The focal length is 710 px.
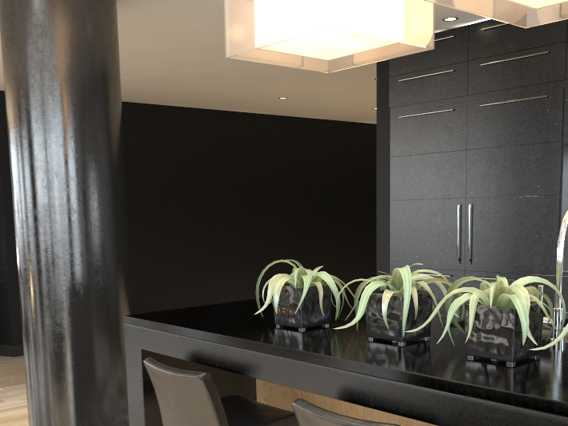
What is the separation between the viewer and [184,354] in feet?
8.16

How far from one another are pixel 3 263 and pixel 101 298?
4010 millimetres

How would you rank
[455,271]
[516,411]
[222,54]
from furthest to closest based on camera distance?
[222,54] → [455,271] → [516,411]

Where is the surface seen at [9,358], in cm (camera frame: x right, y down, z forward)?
(-288, 151, 720)

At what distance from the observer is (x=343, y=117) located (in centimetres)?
1030

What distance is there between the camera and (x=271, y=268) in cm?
970

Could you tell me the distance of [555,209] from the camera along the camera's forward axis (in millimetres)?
4744

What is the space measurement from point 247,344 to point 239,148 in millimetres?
7258

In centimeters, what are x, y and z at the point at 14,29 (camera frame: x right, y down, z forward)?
(-135, -91, 365)

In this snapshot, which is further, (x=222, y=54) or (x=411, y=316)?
(x=222, y=54)

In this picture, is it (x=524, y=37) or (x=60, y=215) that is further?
(x=524, y=37)

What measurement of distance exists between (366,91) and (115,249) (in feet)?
15.8

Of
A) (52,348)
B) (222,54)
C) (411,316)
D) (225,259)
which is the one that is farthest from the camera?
(225,259)

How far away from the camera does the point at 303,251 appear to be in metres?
10.1

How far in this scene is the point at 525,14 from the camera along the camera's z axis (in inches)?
95.7

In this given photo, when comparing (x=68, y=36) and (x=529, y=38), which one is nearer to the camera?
(x=68, y=36)

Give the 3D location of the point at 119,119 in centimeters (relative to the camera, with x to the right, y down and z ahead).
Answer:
(-93, -53, 409)

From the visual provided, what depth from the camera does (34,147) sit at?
3623mm

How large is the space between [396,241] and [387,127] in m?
0.91

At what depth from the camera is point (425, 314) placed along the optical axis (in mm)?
2165

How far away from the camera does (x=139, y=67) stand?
6410 millimetres

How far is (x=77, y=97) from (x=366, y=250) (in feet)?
25.4

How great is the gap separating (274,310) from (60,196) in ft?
5.46
